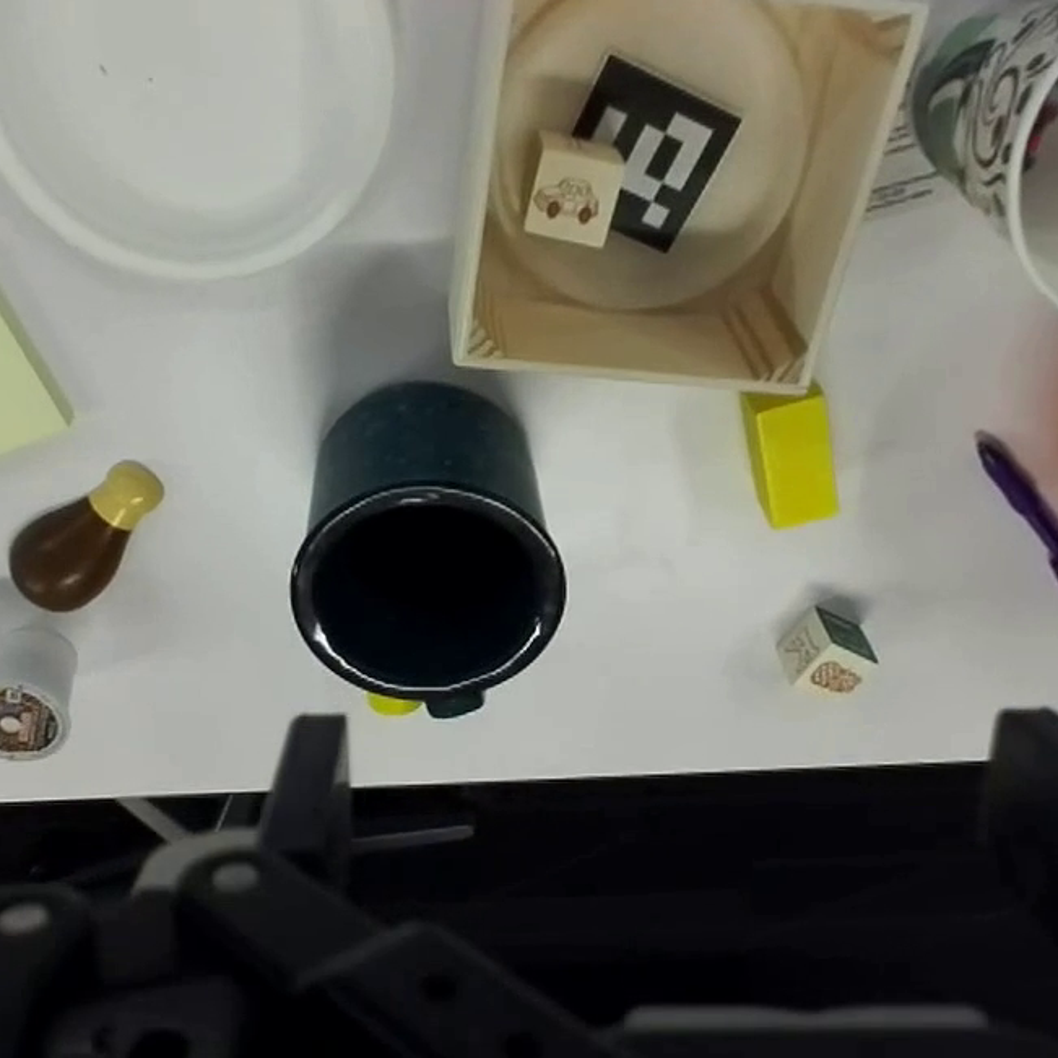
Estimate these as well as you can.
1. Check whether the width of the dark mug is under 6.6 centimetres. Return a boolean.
false
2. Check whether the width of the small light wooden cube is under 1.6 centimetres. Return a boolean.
false
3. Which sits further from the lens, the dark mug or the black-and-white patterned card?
the dark mug
